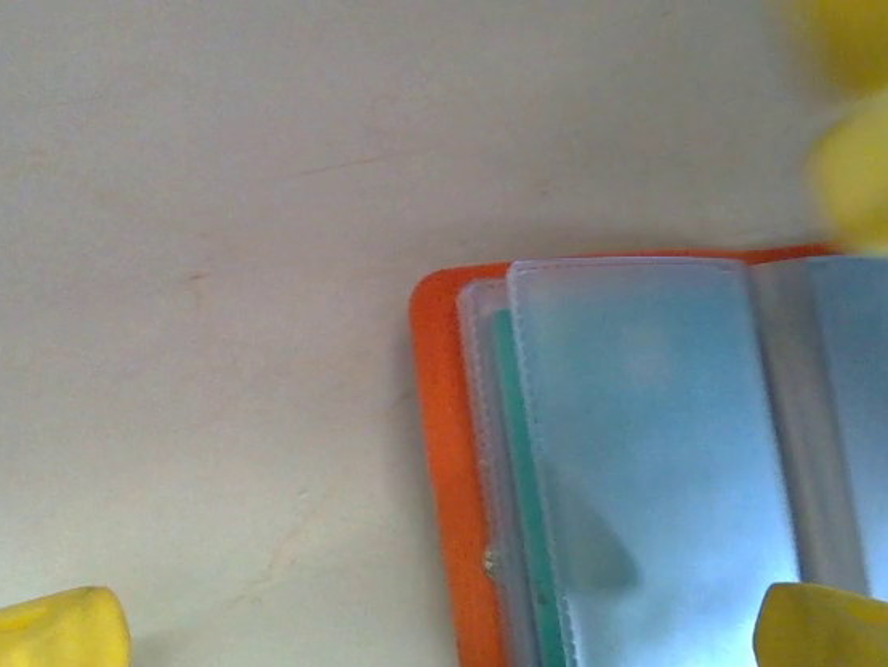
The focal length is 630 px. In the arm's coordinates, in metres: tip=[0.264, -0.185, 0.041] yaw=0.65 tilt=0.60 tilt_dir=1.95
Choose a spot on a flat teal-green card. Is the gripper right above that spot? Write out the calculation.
Flat teal-green card: pixel (510, 420)
Going straight down, the gripper lands at: (415, 587)
Gap right in the image ≈ 0.014 m
Gap up in the image ≈ 0.030 m
Image right, in the arm's axes = (cos(yaw), sin(yaw)) = (cos(0.65), sin(0.65)) = (0.796, 0.605)
Image up, in the arm's axes = (-sin(yaw), cos(yaw)) = (-0.605, 0.796)
Move = gap right × image right + gap up × image up = 0.014 × (0.796, 0.605) + 0.030 × (-0.605, 0.796) = (-0.007, 0.032) m
Goal = tip + move = (0.264, -0.185) + (-0.007, 0.032) = (0.257, -0.153) m
Distance to move = √((-0.007)² + 0.032²) = 0.033 m
Lined up (within 0.02 m)? 0.033 ≥ 0.02, so no
